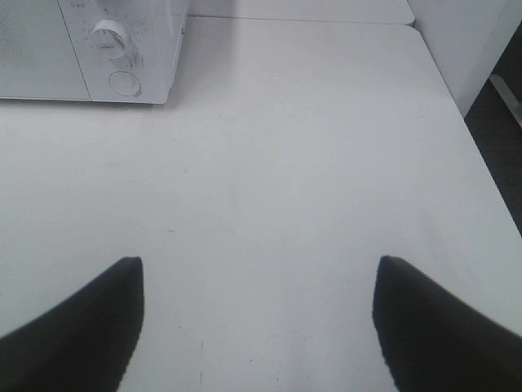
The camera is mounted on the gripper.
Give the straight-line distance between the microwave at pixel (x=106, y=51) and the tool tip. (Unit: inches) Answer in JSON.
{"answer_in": 15.5}
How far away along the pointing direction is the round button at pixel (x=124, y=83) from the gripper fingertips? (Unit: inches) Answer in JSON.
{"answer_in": 15.7}
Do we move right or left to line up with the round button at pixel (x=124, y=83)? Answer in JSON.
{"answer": "left"}
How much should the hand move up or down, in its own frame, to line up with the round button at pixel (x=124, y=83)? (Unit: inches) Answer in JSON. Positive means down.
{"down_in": -0.2}
